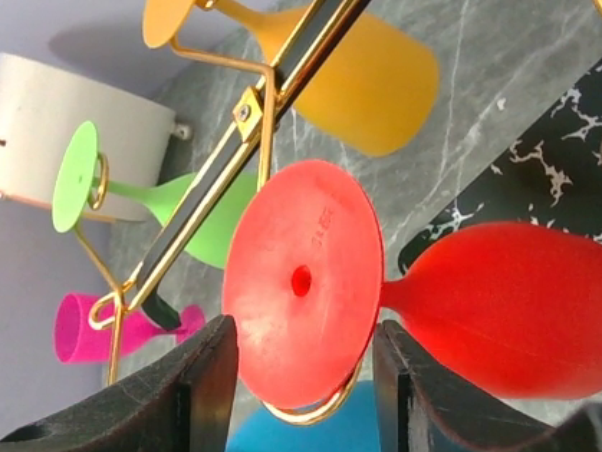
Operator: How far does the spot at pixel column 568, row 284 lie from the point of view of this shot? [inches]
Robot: 8.4 in
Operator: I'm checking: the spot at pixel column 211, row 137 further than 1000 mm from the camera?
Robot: no
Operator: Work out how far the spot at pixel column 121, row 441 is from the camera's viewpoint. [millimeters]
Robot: 75 mm
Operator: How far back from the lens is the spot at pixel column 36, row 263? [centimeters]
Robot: 96.7 cm
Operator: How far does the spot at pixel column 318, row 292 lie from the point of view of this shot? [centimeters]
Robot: 16.4 cm
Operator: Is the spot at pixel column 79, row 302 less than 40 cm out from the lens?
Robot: no
